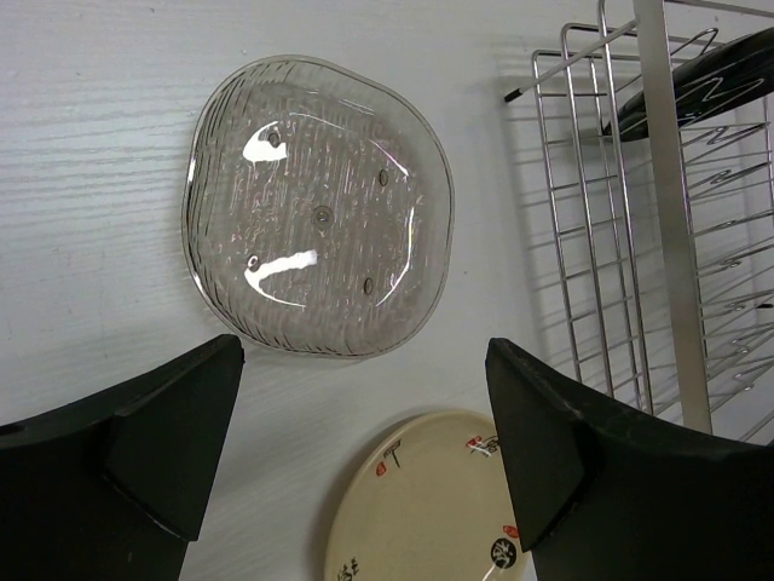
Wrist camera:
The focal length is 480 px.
> is the black plate near 732,75 left of the jaws
True or false?
False
> Identify whether the cream-yellow plate near 426,513 is left or right of the gripper in the image.
right
> What distance is the rack near 665,260 from the robot's fingertips? [inches]
7.3
> Are my fingertips within 10 in of the translucent plate near 318,205? True or false?
True
